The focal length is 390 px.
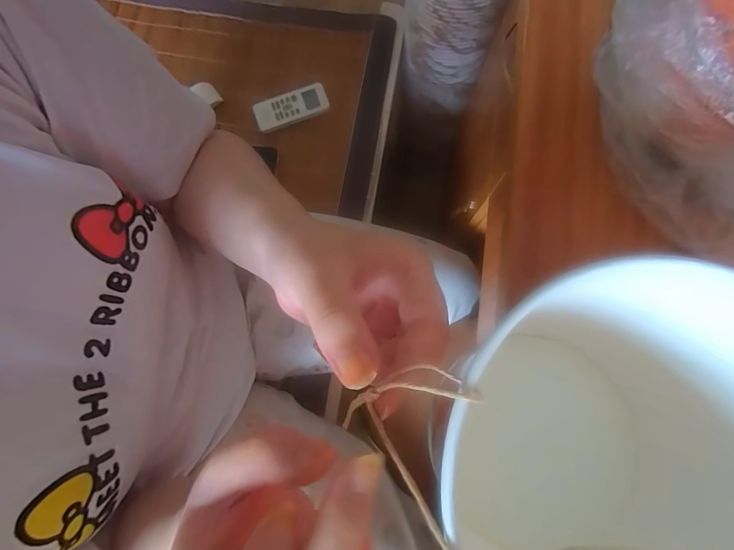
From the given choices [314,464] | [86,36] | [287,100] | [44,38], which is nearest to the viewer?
[314,464]

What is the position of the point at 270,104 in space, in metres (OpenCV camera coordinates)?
(-0.171, -0.301, 0.680)

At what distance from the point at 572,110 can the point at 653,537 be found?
0.926ft

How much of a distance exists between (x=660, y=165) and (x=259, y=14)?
2.459ft

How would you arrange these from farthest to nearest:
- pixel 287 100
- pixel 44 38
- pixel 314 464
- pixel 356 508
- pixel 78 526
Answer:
pixel 287 100 → pixel 78 526 → pixel 44 38 → pixel 314 464 → pixel 356 508

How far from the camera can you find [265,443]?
0.148 meters

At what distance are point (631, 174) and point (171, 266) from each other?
371mm

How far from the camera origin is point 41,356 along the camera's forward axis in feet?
0.745

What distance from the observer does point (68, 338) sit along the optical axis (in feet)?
0.791

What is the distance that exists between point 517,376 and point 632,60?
224 millimetres

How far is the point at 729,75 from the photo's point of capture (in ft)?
0.709

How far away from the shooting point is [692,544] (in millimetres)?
166

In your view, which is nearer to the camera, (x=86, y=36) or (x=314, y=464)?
(x=314, y=464)

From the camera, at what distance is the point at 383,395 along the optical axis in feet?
0.469

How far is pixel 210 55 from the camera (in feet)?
2.362

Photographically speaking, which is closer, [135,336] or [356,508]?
[356,508]

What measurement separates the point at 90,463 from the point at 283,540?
0.205m

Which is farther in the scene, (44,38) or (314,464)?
(44,38)

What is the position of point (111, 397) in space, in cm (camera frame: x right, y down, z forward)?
(-17.6, 8.4, 26.7)

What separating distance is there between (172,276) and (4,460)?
0.156 m

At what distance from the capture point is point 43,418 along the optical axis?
0.746 ft

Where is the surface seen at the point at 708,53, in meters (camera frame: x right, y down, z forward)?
(0.191, -0.124, 0.217)

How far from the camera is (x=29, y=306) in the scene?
0.218 meters
